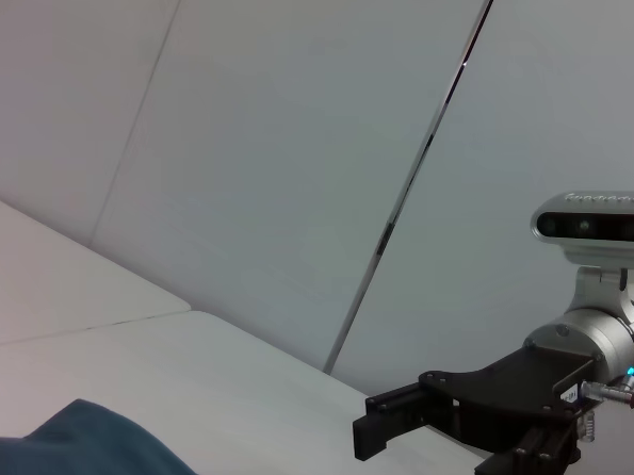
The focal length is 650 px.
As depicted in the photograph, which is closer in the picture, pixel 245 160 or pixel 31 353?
pixel 31 353

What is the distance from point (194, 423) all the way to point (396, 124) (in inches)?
17.03

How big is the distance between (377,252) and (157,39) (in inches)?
16.39

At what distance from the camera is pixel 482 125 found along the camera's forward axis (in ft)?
2.499

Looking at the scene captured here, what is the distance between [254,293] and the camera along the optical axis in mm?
851

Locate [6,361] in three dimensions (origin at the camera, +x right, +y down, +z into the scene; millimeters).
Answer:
(-243, 98, 513)

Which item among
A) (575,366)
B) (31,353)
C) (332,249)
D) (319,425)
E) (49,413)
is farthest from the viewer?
(332,249)

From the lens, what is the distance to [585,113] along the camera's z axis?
731 millimetres

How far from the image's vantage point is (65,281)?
2.452ft

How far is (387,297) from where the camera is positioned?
79.9cm

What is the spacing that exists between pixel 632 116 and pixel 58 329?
635mm

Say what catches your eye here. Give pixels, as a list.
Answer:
- shirt (81, 456)

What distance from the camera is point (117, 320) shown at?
2.296ft

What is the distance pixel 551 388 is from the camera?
33.0 centimetres

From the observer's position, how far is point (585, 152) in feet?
2.402

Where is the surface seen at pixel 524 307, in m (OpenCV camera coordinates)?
(0.240, 0.081, 0.754)

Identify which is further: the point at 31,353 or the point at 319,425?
the point at 319,425

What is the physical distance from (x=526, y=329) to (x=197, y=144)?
0.479 metres
